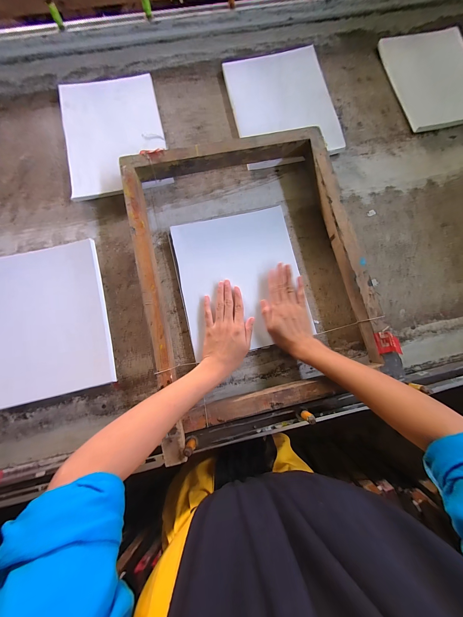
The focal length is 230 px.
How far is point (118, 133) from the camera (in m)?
0.473
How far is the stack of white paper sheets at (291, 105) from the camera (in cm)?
50.7
